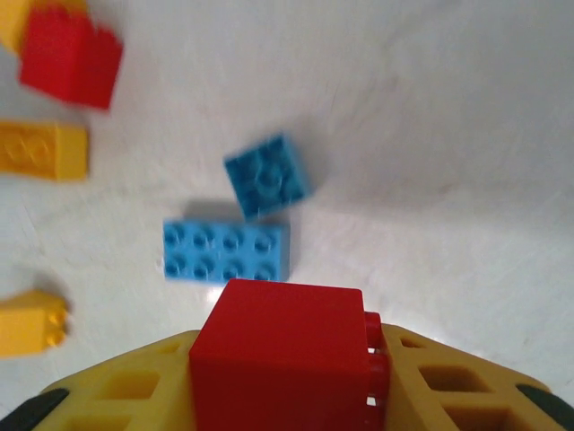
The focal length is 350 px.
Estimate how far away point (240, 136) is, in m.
0.19
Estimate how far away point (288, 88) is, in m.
0.18
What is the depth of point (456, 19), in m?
0.15
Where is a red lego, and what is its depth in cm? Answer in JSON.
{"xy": [280, 355], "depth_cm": 7.1}
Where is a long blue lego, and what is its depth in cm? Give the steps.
Location: (226, 250)
Endpoints: (164, 250), (289, 257)
Apparent size = √((289 − 164)² + (257 − 250)²) = 125 px
Real size ≈ 6.5 cm
Depth = focal length × real size / apparent size = 350 × 6.5 / 125 = 18.2 cm
